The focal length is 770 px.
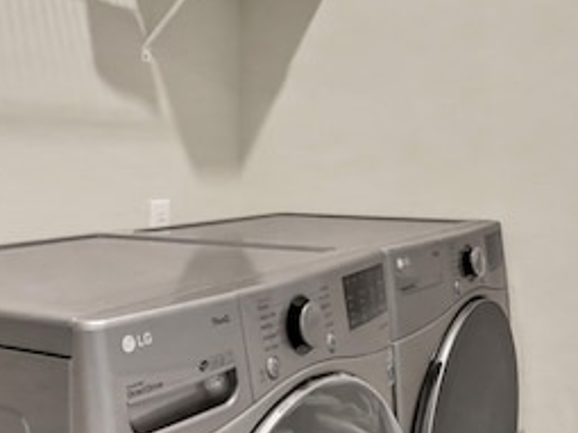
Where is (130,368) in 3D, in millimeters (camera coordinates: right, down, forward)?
(-155, 150, 816)

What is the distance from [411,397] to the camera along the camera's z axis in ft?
4.46

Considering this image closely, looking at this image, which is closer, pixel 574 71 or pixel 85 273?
pixel 85 273

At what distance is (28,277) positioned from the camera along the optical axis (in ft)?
3.76

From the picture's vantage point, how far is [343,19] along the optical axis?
2125 millimetres

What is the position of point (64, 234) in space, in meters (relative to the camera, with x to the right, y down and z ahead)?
(-0.48, 0.03, 1.78)

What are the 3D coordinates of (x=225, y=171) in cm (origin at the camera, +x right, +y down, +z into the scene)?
(-18, -14, 227)

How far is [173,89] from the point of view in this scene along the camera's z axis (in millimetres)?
2065

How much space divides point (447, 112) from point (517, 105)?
192 millimetres

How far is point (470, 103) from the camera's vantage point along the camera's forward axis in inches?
76.6

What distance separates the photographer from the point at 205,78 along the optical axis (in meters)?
2.17

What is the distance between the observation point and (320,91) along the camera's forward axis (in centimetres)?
218

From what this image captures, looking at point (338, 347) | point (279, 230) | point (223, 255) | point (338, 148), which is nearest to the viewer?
point (338, 347)

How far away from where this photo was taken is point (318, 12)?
2165mm

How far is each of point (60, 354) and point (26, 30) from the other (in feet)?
3.50

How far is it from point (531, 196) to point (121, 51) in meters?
1.07

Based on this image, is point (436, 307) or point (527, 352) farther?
point (527, 352)

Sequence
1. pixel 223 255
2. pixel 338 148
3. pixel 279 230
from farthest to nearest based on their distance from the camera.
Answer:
pixel 338 148 > pixel 279 230 > pixel 223 255

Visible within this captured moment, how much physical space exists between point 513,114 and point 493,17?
26 centimetres

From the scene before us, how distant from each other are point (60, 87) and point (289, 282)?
941mm

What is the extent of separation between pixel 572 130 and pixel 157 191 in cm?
106

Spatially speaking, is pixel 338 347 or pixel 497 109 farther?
pixel 497 109

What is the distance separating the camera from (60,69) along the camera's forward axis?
175cm
